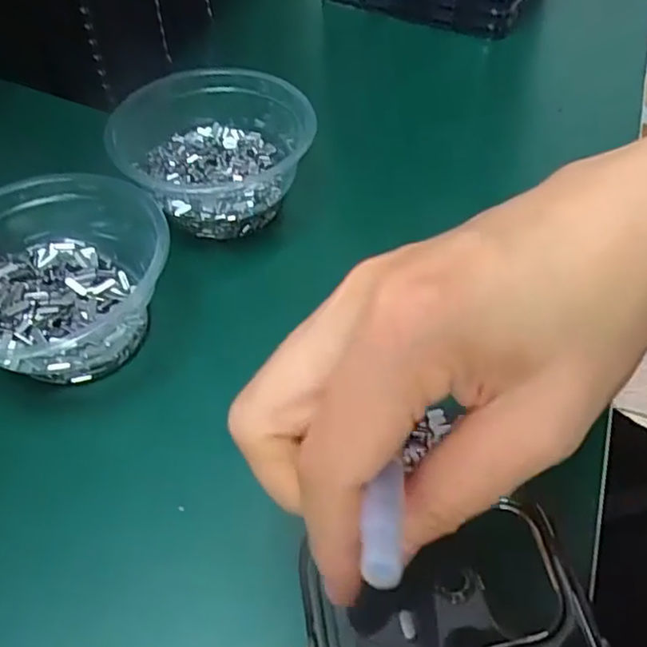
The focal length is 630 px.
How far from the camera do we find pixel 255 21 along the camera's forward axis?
0.598 m

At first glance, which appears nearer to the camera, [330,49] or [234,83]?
[234,83]

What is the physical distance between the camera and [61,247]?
0.331 metres

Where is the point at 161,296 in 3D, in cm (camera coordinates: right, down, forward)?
(-8.6, -1.4, 33.7)

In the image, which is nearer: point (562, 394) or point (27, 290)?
point (562, 394)

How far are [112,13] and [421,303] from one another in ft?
1.228

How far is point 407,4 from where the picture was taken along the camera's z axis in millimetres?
512

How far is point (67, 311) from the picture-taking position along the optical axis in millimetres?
310

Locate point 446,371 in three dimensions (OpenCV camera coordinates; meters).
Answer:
(0.027, 0.011, 0.141)

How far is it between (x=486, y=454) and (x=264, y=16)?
57.0cm

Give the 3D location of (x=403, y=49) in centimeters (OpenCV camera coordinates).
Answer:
(7.0, -23.9, 55.3)

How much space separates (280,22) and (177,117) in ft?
0.995

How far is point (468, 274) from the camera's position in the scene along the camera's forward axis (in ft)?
0.479

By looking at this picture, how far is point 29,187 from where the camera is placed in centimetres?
31.8

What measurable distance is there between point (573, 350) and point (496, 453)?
0.032 m

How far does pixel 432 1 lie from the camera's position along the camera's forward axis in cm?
50.3

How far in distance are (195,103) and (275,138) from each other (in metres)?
0.054

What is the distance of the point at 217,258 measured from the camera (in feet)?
1.204

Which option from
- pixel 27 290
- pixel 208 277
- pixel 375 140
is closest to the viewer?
pixel 27 290

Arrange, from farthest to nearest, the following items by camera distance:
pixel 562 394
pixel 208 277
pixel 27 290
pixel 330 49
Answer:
pixel 330 49
pixel 208 277
pixel 27 290
pixel 562 394

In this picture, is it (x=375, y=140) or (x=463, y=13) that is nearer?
(x=463, y=13)

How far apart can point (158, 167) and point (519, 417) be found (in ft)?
0.933

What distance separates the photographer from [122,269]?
1.094 feet
